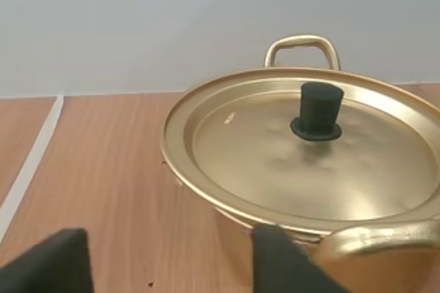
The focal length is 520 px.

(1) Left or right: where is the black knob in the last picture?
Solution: Right
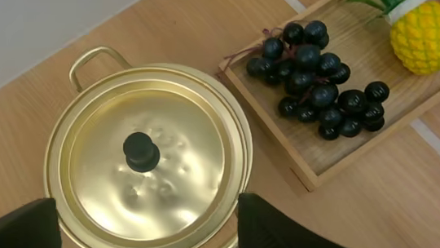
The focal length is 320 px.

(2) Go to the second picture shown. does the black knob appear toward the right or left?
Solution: Left
